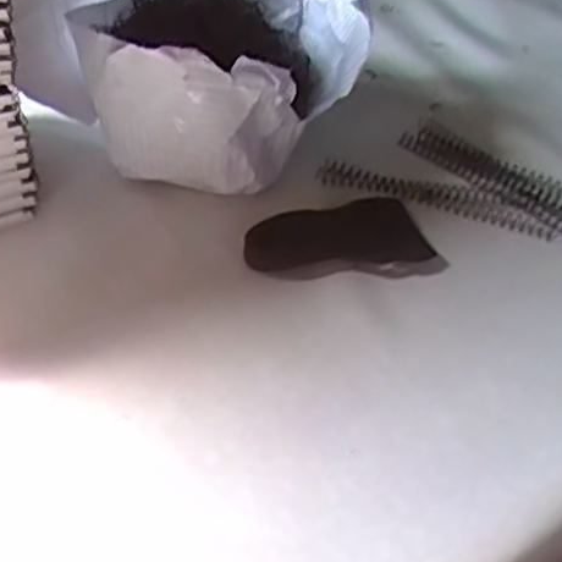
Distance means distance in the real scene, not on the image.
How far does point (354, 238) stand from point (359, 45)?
0.14 metres

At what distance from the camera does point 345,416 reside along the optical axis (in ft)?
1.41

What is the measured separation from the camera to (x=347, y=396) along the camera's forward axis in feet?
1.44

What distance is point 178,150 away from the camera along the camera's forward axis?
52.2 centimetres

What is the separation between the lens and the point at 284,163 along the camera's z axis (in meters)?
0.56

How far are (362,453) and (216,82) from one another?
0.24 m

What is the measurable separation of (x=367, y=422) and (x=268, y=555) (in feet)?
0.31

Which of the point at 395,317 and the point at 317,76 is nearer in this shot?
the point at 395,317

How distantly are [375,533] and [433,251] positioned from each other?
0.677 feet

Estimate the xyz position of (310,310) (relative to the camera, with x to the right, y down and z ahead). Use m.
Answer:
(0.018, 0.018, 0.474)

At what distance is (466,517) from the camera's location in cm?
39.5

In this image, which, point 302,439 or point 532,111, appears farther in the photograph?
point 532,111

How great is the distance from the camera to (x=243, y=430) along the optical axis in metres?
0.42

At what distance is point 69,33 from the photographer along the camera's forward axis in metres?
0.54

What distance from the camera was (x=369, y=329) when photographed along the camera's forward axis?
1.534 feet

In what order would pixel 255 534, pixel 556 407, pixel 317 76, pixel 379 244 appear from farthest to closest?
pixel 317 76 → pixel 379 244 → pixel 556 407 → pixel 255 534

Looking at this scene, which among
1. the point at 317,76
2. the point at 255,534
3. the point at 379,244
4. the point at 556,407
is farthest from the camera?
the point at 317,76

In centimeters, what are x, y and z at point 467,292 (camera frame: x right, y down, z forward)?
(11.6, 0.7, 49.7)

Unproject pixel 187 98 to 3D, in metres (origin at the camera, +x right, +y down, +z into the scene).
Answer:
(-0.059, -0.116, 0.494)

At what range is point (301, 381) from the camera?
0.44m

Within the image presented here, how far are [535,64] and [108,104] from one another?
40.4cm

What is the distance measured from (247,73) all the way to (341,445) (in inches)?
9.09

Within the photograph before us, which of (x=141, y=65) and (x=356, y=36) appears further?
(x=356, y=36)
